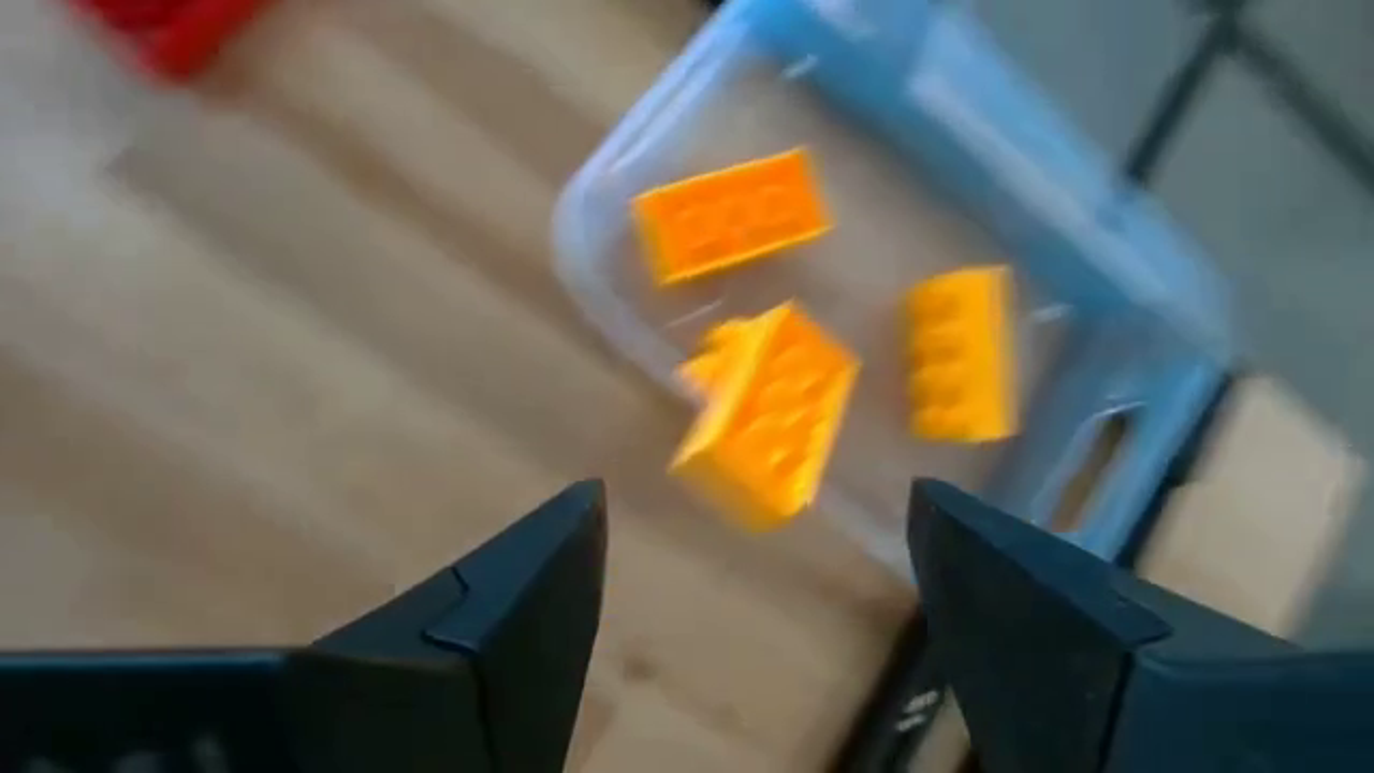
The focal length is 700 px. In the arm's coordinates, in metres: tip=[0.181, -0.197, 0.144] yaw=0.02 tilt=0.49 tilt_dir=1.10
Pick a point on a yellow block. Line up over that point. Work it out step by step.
Yellow block: pixel (960, 301)
Going straight down, the gripper lands at: (625, 466)
Gap right in the image ≈ 0.125 m
Gap up in the image ≈ 0.064 m
Image right, in the arm's axes = (cos(yaw), sin(yaw)) = (cos(0.02), sin(0.02)) = (1.000, 0.020)
Image up, in the arm's axes = (-sin(yaw), cos(yaw)) = (-0.020, 1.000)
Move = gap right × image right + gap up × image up = 0.125 × (1.000, 0.020) + 0.064 × (-0.020, 1.000) = (0.124, 0.067) m
Target = tip + move = (0.181, -0.197) + (0.124, 0.067) = (0.305, -0.130) m
Length of the move = √(0.124² + 0.067²) = 0.141 m
Lined up to begin with (within 0.02 m)? 0.141 ≥ 0.02, so no
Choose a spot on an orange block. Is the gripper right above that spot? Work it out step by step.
Orange block: pixel (737, 213)
Going straight down, the gripper lands at: (625, 466)
Gap right in the image ≈ 0.036 m
Gap up in the image ≈ 0.092 m
Image right, in the arm's axes = (cos(yaw), sin(yaw)) = (cos(0.02), sin(0.02)) = (1.000, 0.020)
Image up, in the arm's axes = (-sin(yaw), cos(yaw)) = (-0.020, 1.000)
Move = gap right × image right + gap up × image up = 0.036 × (1.000, 0.020) + 0.092 × (-0.020, 1.000) = (0.034, 0.093) m
Target = tip + move = (0.181, -0.197) + (0.034, 0.093) = (0.215, -0.104) m
Length of the move = √(0.034² + 0.093²) = 0.099 m
Lined up (within 0.02 m)? 0.099 ≥ 0.02, so no
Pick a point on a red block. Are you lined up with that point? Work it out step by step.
Red block: pixel (174, 31)
Going straight down, the gripper lands at: (625, 466)
Gap right in the image ≈ -0.148 m
Gap up in the image ≈ 0.141 m
Image right, in the arm's axes = (cos(yaw), sin(yaw)) = (cos(0.02), sin(0.02)) = (1.000, 0.020)
Image up, in the arm's axes = (-sin(yaw), cos(yaw)) = (-0.020, 1.000)
Move = gap right × image right + gap up × image up = -0.148 × (1.000, 0.020) + 0.141 × (-0.020, 1.000) = (-0.151, 0.138) m
Target = tip + move = (0.181, -0.197) + (-0.151, 0.138) = (0.030, -0.059) m
Length of the move = √((-0.151)² + 0.138²) = 0.205 m
Lined up (within 0.02 m)? 0.205 ≥ 0.02, so no
